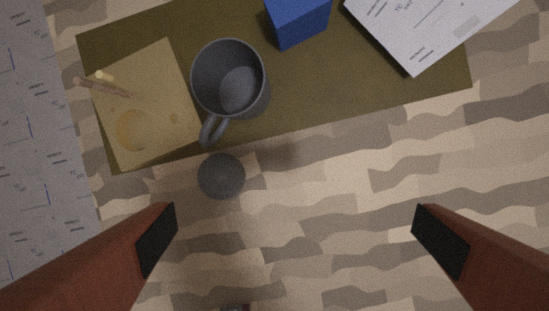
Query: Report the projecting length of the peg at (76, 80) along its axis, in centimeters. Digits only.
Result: 6.6
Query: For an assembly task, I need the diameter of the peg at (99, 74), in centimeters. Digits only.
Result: 1.0
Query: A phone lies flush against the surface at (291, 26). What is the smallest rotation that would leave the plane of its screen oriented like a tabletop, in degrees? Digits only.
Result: 90
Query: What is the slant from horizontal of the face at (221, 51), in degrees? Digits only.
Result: 88
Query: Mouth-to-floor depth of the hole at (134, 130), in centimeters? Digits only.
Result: 1.8
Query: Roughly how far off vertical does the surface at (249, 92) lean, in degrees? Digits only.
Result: 90
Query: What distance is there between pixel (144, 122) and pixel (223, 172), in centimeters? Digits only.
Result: 14.9
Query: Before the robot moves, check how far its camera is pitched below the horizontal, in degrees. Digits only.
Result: 82
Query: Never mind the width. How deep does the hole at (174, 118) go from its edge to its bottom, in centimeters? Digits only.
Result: 0.9
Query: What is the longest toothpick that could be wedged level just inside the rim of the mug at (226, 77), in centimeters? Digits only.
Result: 7.1
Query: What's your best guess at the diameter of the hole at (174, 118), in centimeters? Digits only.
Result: 1.2
